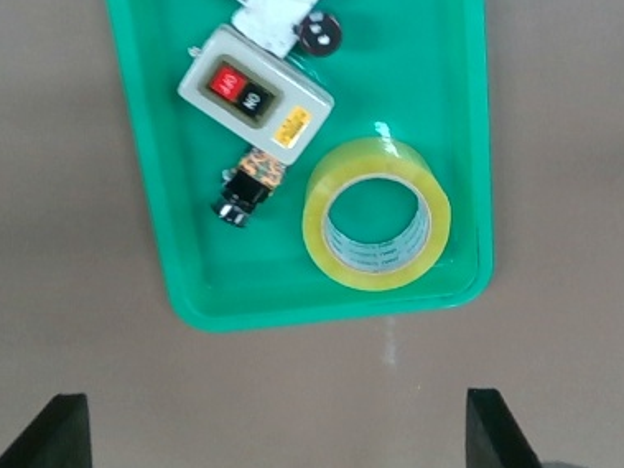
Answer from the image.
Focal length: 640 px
How far are the gripper fingertips from the tape located at [391, 262]? Measure in cm. Roughly is fine. Say it as you would aloud.
=> Thirty-four centimetres.
How much more forward travel do the fingers need to be level with the green plastic tray located at [405, 76]? Measure in cm. Roughly is fine. Say it as you would aloud.
=> Thirty-four centimetres.
Is the green plastic tray located at [405, 76] higher or lower than the gripper's aim point in the wrist camera, and by what distance? Measure in cm. Roughly is fine. Say it as you would aloud.
=> Ten centimetres up.
What's the lateral misalignment of the green plastic tray located at [405, 76] relative to the jaws? Measure in cm. Roughly is fine. Say it as you would aloud.
=> Seven centimetres to the right.
